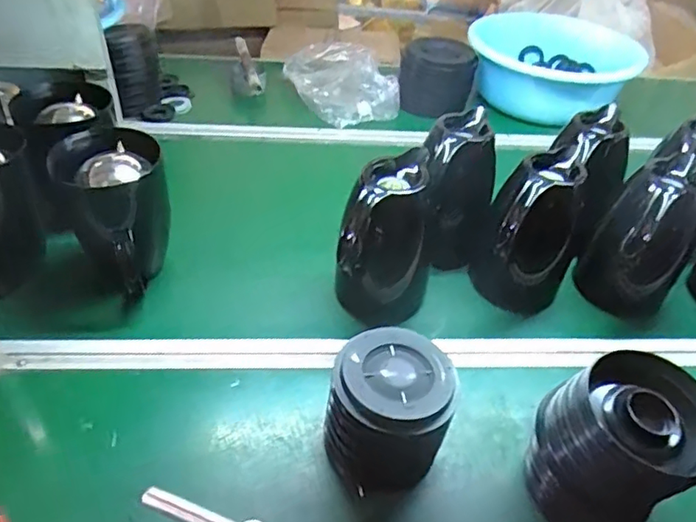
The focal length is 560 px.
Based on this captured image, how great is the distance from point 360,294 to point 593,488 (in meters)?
0.351

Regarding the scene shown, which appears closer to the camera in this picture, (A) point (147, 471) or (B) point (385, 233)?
(A) point (147, 471)

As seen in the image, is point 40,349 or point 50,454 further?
point 40,349

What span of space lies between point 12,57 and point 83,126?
35.0cm

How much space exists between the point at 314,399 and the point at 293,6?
160.1cm

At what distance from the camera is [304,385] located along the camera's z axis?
2.162 feet

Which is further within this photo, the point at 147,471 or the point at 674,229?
the point at 674,229

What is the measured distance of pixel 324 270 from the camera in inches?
31.80

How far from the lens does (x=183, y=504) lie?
48.7cm

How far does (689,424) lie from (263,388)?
432 millimetres

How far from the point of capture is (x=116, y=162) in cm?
69.5

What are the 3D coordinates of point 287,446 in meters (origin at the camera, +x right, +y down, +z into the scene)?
(-0.065, 0.200, 0.602)

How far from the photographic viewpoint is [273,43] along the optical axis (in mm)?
1762

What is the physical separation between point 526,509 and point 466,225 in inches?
15.76

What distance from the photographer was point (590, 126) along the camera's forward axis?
0.821 m

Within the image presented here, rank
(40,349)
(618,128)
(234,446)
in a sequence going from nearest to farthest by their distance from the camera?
(234,446) → (40,349) → (618,128)

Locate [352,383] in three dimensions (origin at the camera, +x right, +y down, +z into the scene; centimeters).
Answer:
(0.4, 11.5, 52.3)

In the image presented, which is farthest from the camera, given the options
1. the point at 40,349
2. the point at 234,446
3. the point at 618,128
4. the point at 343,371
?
the point at 618,128

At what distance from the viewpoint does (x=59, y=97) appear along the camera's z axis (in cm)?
78.5

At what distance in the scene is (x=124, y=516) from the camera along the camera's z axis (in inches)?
21.65

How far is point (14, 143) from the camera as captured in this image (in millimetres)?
675

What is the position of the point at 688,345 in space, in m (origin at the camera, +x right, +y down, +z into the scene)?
(0.467, 0.115, 0.763)

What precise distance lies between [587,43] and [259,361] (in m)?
1.150
